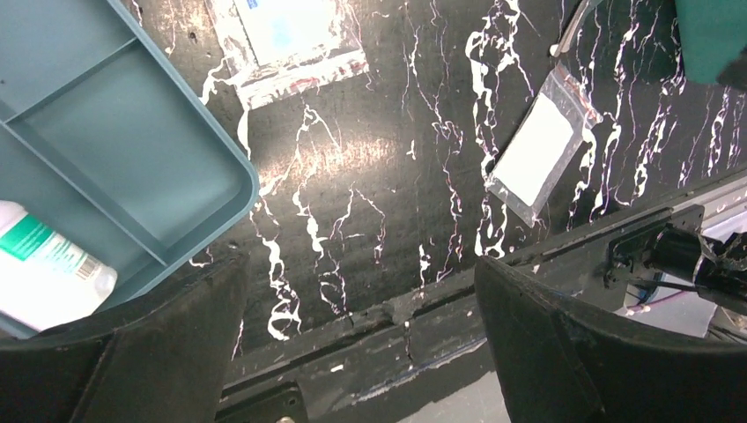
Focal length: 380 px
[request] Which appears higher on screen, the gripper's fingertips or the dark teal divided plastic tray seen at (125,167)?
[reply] The dark teal divided plastic tray seen at (125,167) is higher in the frame.
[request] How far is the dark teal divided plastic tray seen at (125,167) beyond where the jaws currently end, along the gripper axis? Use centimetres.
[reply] Approx. 8.4 cm.
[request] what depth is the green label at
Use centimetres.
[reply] It's roughly 18.7 cm from the lens.
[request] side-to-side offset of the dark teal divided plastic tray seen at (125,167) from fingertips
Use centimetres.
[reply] Around 14.1 cm to the left.
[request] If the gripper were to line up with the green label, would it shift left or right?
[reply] I'd say left.
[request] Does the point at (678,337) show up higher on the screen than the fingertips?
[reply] No.
